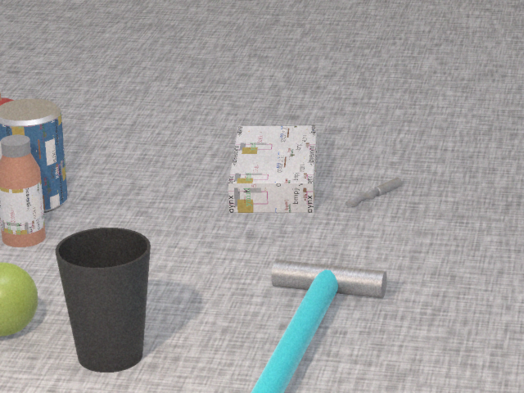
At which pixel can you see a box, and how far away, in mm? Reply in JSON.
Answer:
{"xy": [273, 169], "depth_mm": 1845}

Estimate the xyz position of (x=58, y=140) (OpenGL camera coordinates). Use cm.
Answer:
(-22.0, 6.1, -182.3)

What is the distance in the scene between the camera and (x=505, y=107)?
6.871 ft

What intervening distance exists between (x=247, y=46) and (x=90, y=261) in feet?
2.73

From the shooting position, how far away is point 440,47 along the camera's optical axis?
2.30 meters

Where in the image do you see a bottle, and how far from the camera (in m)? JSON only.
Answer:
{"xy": [20, 194], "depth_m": 1.741}

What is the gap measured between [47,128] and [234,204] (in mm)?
216

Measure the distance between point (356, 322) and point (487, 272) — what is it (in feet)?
0.55

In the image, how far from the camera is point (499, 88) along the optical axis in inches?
84.80

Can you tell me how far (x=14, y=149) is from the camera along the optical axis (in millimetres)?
1728

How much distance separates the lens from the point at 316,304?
158.6cm

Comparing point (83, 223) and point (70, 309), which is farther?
point (83, 223)

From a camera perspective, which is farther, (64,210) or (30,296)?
(64,210)

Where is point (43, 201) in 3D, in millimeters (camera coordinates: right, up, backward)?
(-237, -6, -1832)

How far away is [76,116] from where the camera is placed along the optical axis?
6.890 feet

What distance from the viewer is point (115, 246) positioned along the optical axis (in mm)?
1547

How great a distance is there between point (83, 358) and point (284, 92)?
715 millimetres

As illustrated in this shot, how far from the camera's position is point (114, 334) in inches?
59.27

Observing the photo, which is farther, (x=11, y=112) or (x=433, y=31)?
(x=433, y=31)
